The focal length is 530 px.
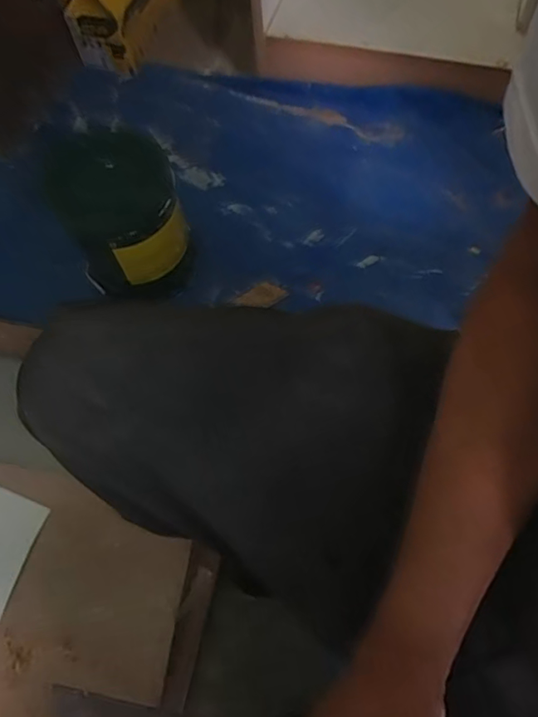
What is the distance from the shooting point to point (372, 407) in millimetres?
335

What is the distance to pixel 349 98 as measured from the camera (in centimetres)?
108.9

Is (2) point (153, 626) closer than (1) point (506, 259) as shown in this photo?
No

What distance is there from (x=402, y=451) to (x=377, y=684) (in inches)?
5.08

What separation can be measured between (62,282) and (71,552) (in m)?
0.45

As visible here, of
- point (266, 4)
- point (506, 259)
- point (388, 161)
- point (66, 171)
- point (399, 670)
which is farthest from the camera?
point (266, 4)

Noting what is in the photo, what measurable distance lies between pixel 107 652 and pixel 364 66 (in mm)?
1082

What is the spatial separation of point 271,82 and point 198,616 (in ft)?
3.37

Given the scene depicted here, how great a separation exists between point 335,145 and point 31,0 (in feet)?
2.00

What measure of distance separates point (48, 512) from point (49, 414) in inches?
14.50

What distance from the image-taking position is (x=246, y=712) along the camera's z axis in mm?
619

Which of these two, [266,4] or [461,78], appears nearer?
[461,78]

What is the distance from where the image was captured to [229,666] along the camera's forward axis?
0.65 metres

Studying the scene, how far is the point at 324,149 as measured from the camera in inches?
43.25

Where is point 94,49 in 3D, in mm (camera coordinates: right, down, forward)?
(-368, -651, 1126)

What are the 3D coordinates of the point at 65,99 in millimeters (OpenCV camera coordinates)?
(-440, -561, 1156)

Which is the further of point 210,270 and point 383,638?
point 210,270

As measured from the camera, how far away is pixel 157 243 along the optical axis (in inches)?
31.10

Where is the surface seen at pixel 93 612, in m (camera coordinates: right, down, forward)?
(-0.203, 0.293, 0.618)

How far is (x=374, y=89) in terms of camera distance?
3.525ft

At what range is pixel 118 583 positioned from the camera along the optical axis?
24.87 inches

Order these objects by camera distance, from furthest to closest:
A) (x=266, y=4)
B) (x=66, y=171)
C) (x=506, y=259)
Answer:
(x=266, y=4) → (x=66, y=171) → (x=506, y=259)

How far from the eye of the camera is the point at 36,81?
110.6 centimetres
